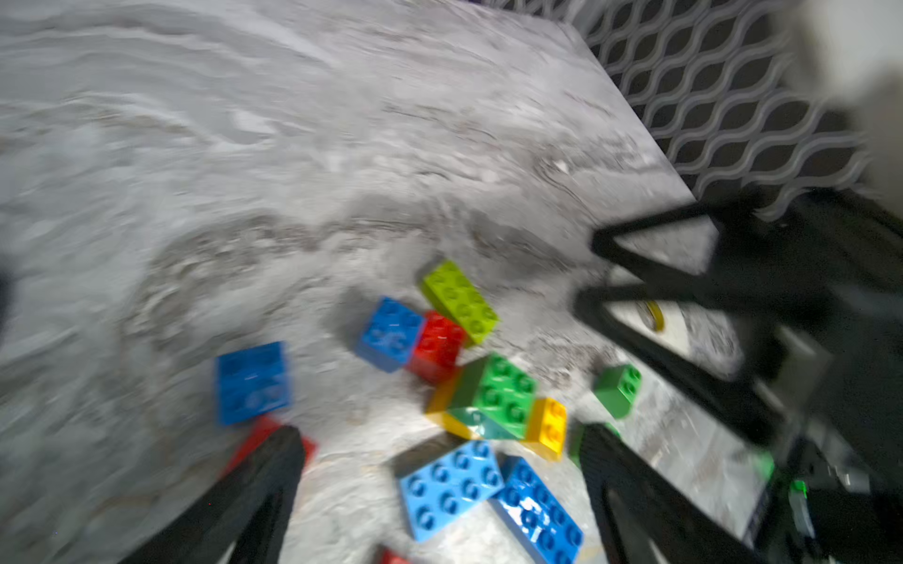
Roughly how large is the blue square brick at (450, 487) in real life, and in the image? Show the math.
True size: about 6.4 cm
Endpoints: (407, 512), (496, 463)
Apparent size = sqrt((496 - 407)^2 + (512 - 463)^2) = 102 px
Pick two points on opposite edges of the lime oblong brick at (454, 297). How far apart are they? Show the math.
True size: about 6.4 cm
Endpoints: (432, 271), (487, 335)
Apparent size = sqrt((487 - 432)^2 + (335 - 271)^2) = 84 px
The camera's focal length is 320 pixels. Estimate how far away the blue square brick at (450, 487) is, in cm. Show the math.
Depth = focal length * true size / apparent size = 320 * 6.4 / 102 = 20.1 cm
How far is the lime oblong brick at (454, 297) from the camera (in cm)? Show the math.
Depth = focal length * true size / apparent size = 320 * 6.4 / 84 = 24.4 cm
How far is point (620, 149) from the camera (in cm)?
51.6
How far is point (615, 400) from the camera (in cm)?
27.9
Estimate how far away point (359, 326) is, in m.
0.230
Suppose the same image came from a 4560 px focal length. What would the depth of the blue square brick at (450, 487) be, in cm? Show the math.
Depth = focal length * true size / apparent size = 4560 * 6.4 / 102 = 286.1 cm
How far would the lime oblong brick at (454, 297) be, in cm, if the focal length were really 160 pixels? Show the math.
Depth = focal length * true size / apparent size = 160 * 6.4 / 84 = 12.2 cm
